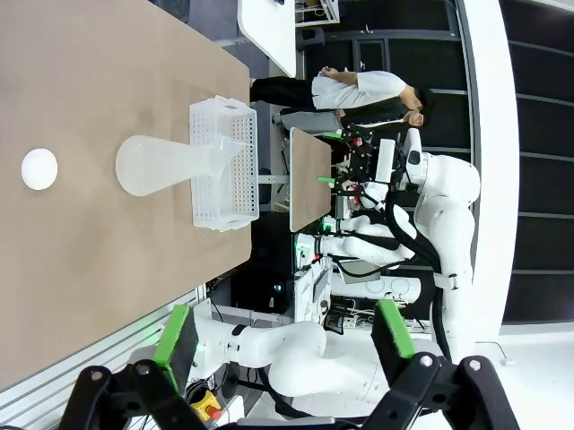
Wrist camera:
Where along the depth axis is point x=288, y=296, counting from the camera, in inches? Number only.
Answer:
112.6
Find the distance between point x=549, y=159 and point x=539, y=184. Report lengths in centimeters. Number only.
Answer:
44.9
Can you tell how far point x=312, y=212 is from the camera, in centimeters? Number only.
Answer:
225.5
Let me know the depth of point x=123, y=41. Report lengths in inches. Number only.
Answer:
17.5
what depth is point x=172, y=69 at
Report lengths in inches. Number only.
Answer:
23.2
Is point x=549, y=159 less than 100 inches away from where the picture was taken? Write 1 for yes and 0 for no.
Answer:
0
